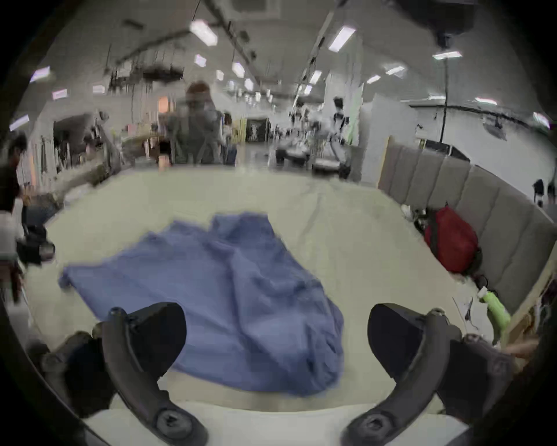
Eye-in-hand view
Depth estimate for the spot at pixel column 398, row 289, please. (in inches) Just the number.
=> 11
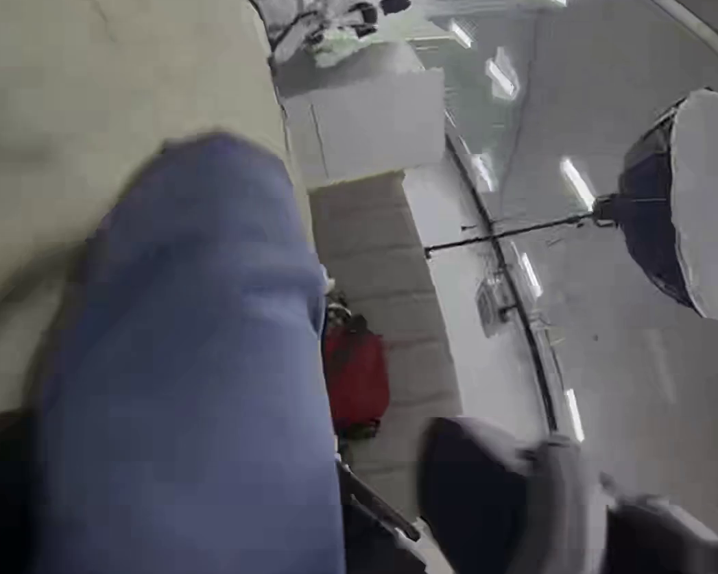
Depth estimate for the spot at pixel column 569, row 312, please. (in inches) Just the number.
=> 247
